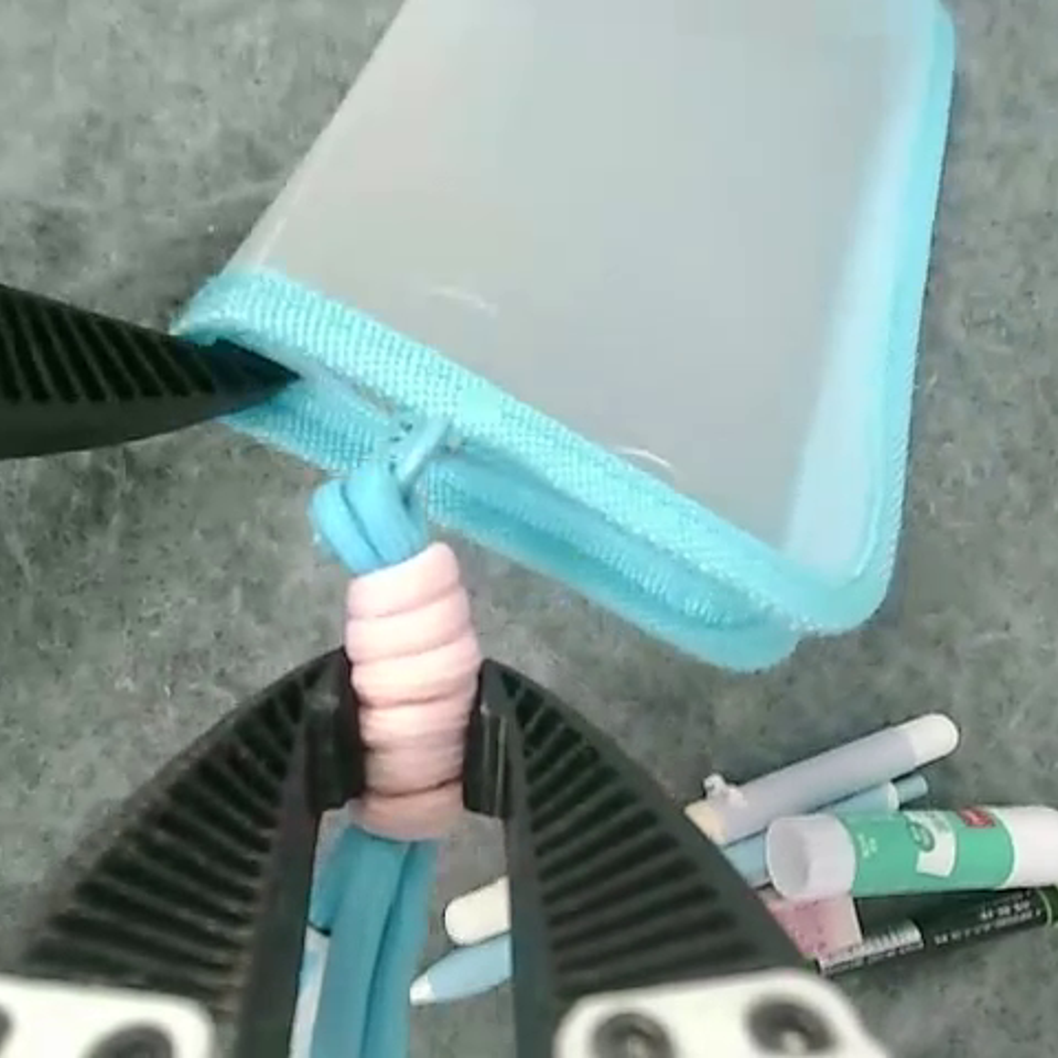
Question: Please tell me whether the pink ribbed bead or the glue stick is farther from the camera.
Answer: the glue stick

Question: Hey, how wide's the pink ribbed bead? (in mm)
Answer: 16 millimeters

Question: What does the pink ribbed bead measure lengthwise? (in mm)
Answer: 36 millimeters

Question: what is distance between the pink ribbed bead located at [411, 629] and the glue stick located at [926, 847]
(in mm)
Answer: 182 millimeters

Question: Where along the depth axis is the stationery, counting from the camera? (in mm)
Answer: 245 millimeters

